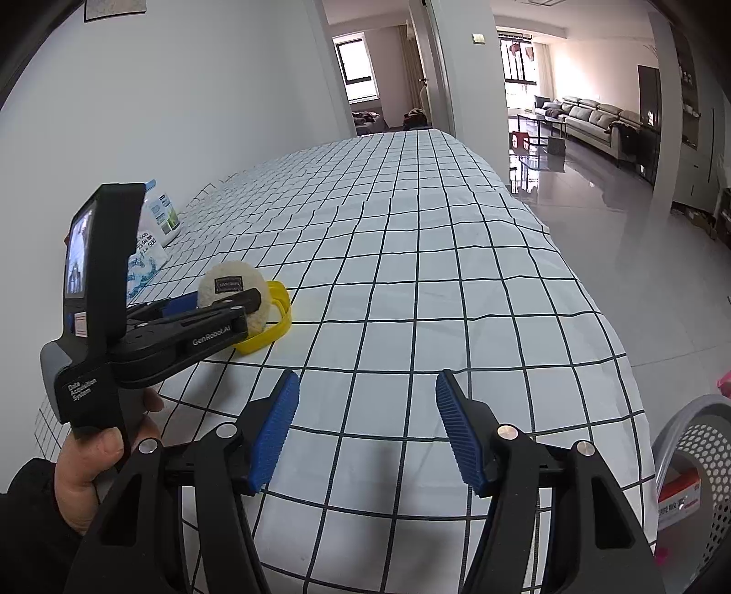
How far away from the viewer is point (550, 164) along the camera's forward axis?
8.084ft

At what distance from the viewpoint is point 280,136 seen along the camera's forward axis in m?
1.368

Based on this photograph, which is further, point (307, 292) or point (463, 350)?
point (307, 292)

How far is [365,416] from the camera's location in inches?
6.64

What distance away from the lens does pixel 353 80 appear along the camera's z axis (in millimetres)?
4367

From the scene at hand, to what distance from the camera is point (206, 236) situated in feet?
1.556

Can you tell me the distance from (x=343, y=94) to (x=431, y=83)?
883 millimetres

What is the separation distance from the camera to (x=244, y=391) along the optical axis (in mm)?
199

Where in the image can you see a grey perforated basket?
(699, 462)

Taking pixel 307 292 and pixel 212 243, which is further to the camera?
pixel 212 243

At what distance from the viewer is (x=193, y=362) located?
12.6 cm

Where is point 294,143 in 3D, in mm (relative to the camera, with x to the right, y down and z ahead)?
(-468, -1096, 1547)

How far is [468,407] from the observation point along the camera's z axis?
8.9 cm

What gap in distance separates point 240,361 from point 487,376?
196 mm

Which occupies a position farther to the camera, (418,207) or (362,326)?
(418,207)

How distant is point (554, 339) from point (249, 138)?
1.431m

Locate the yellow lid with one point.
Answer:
(279,320)

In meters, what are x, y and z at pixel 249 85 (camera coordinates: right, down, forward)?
(-0.598, -1.157, 0.988)

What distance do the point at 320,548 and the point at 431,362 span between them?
140 mm
